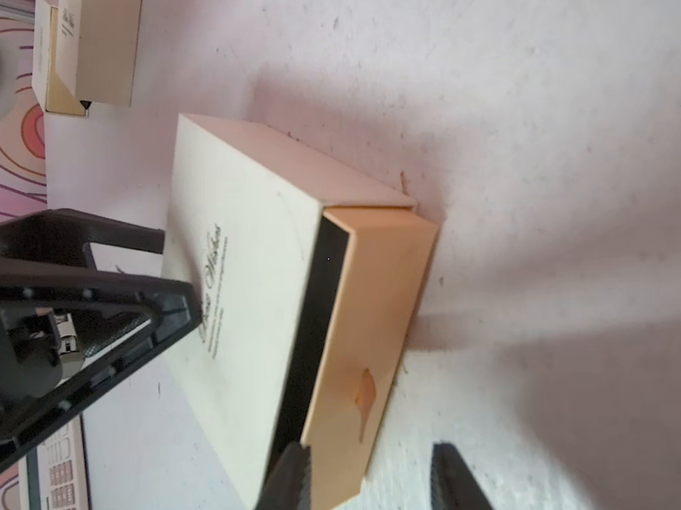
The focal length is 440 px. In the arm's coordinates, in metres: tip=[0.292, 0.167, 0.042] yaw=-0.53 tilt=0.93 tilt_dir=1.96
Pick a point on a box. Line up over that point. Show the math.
Box: pixel (100, 4)
Going straight down, the gripper lands at: (460, 426)
Offset right in the picture ≈ -0.265 m
Offset up in the picture ≈ 0.193 m
Picture right, in the arm's axes = (cos(yaw), sin(yaw)) = (cos(-0.53), sin(-0.53)) = (0.863, -0.506)
Picture up, in the arm's axes = (-sin(yaw), cos(yaw)) = (0.506, 0.863)
Move = offset right × picture right + offset up × picture up = -0.265 × (0.863, -0.506) + 0.193 × (0.506, 0.863) = (-0.131, 0.301) m
New position = tip + move = (0.292, 0.167) + (-0.131, 0.301) = (0.161, 0.468) m
Distance to move = √((-0.131)² + 0.301²) = 0.328 m
Already lined up (within 0.02 m)? 0.328 ≥ 0.02, so no
